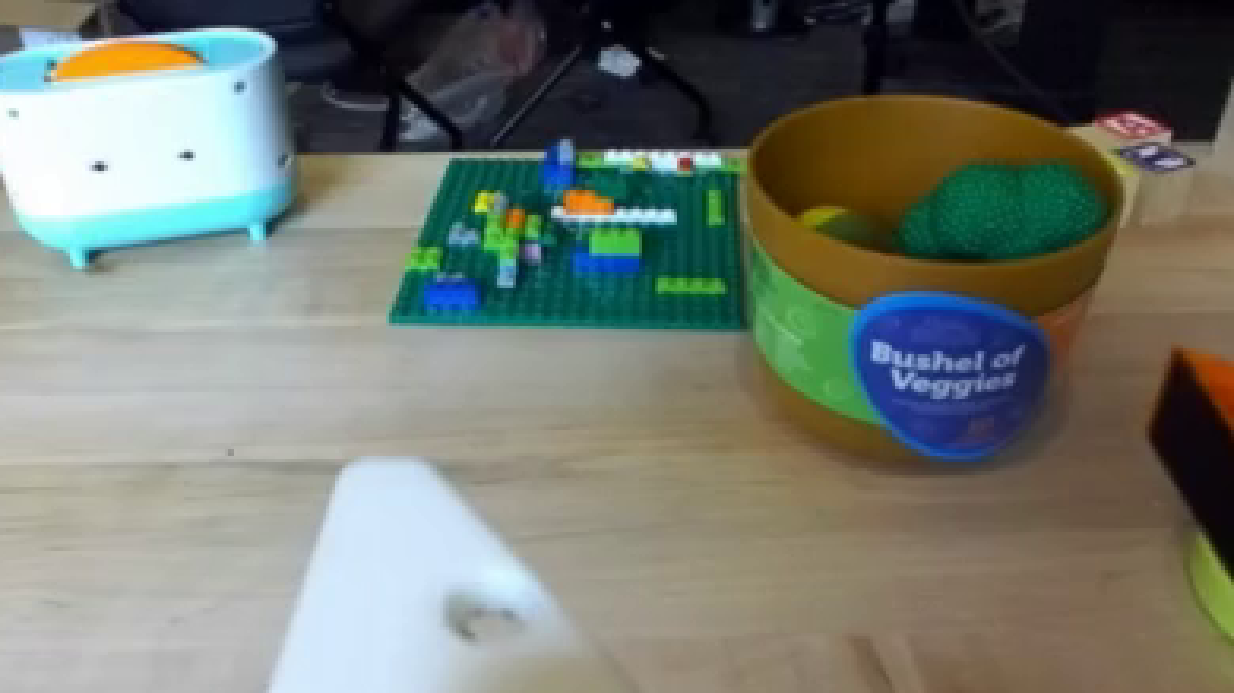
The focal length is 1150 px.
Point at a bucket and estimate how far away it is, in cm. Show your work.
Pixel: (909, 346)
Opposite edges: (749, 250), (1086, 307)
Span in pixels = sqrt((1086 - 749)^2 + (307 - 250)^2) = 342 px
True span ≈ 12.2 cm
Distance from the camera = focal length * true span / span in pixels = 1150 * 12.2 / 342 = 41.0 cm
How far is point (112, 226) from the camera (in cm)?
57.3
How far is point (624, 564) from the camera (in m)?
0.411
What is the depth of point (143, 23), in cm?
199.4
